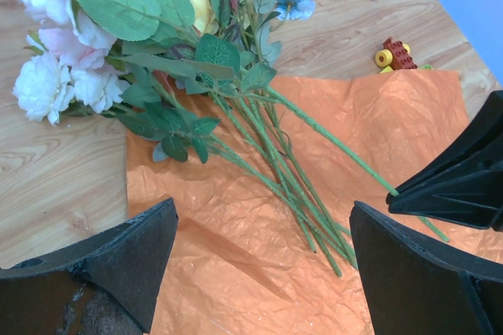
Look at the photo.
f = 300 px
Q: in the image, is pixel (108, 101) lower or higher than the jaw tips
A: Higher.
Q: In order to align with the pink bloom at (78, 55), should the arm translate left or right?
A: Left.
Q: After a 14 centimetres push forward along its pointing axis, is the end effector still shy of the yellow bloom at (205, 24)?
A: Yes.
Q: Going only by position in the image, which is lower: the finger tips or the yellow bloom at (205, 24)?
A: The finger tips.
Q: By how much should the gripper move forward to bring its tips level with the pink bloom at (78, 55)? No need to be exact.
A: 20 centimetres.
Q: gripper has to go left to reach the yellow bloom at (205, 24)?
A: Yes.
